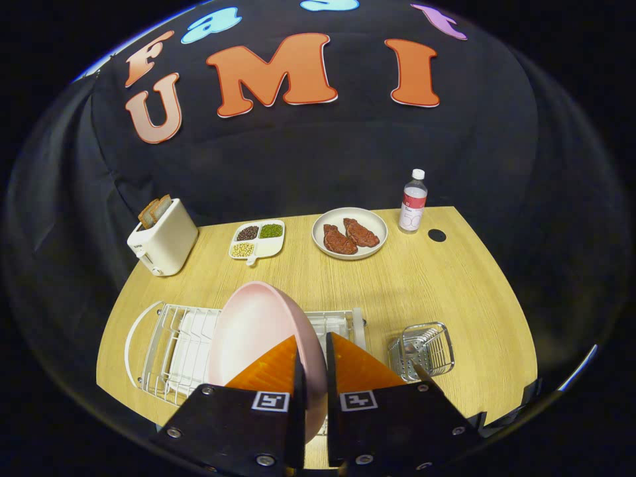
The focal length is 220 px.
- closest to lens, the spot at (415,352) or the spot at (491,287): The spot at (415,352).
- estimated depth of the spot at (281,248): 51 centimeters.
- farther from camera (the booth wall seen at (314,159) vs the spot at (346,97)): The booth wall seen at (314,159).
